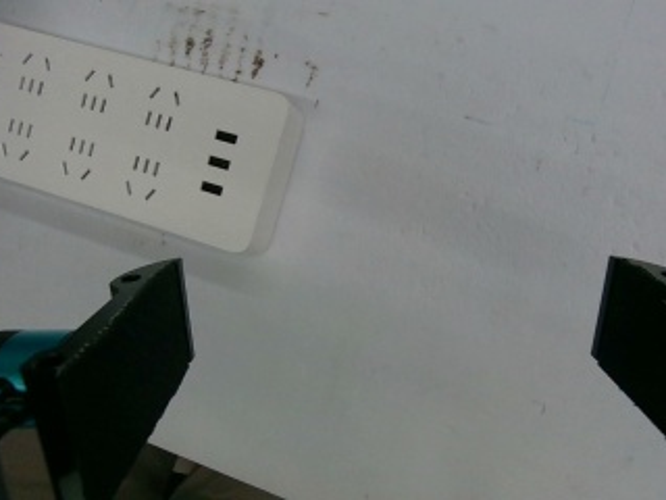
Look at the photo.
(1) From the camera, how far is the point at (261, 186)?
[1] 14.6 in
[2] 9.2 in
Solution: [2]
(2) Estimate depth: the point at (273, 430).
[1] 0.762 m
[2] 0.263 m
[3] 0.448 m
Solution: [2]
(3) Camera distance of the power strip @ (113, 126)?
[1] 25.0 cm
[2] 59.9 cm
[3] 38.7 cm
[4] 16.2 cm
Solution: [1]
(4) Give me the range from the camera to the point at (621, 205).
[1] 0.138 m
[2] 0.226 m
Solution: [2]
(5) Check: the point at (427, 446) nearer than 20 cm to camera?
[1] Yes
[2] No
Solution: [2]
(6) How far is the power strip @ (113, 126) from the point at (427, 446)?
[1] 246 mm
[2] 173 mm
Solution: [1]
